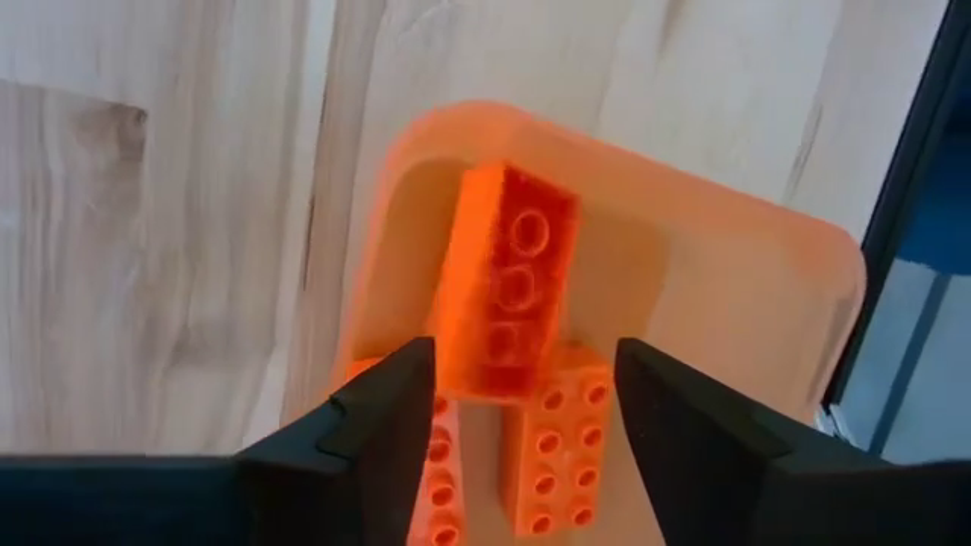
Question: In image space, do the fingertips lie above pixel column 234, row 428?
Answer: Yes.

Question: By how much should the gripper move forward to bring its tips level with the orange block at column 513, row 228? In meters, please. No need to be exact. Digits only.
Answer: 0.02

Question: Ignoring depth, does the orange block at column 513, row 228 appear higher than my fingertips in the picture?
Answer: Yes.

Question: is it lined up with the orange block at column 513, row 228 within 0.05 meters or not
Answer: Yes.

